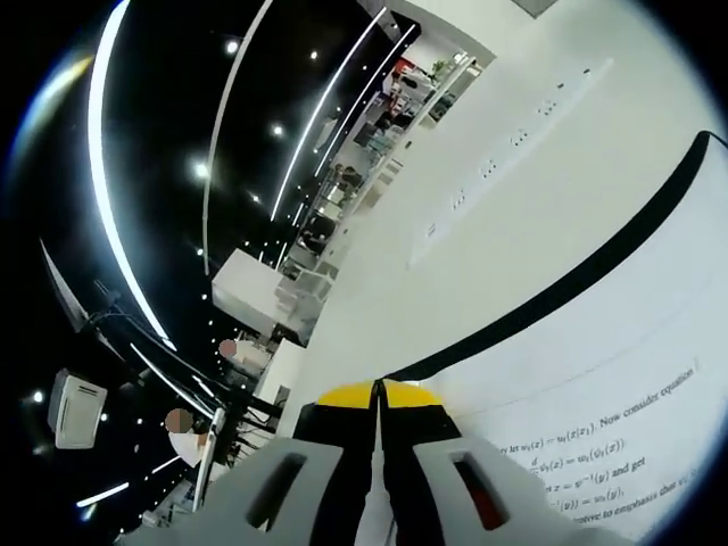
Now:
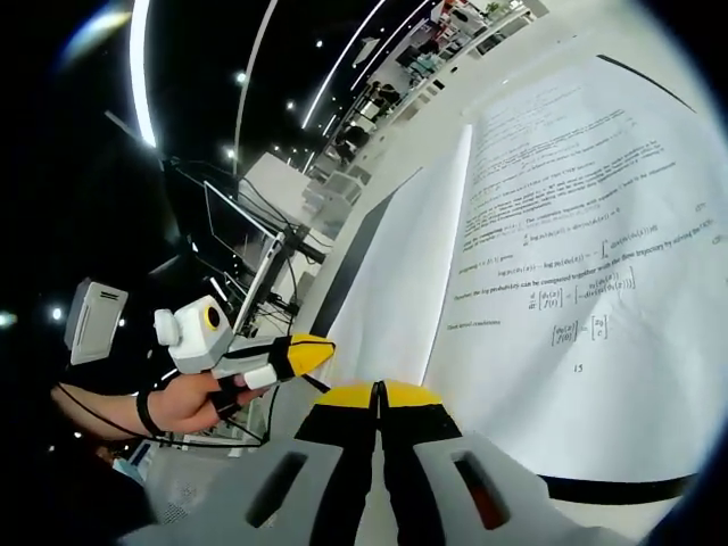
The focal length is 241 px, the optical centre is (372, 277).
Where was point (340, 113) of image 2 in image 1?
[307, 201]
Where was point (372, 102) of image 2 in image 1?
[337, 187]
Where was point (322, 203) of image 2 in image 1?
[295, 301]
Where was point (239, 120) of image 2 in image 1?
[205, 214]
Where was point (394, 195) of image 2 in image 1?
hidden
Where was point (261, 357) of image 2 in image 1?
out of view
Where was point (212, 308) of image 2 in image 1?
moved
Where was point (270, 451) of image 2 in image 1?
on the gripper
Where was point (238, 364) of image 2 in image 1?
out of view
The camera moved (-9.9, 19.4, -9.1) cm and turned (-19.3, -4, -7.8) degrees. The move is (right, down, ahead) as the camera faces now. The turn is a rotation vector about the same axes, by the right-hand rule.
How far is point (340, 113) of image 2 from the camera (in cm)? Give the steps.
Same point in image 1: (307, 201)
Lens distortion: too large to triangulate
Estimated depth ≈ 436.1 cm
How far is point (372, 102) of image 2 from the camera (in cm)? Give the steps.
Same point in image 1: (337, 187)
Lens distortion: too large to triangulate
Estimated depth ≈ 412.6 cm
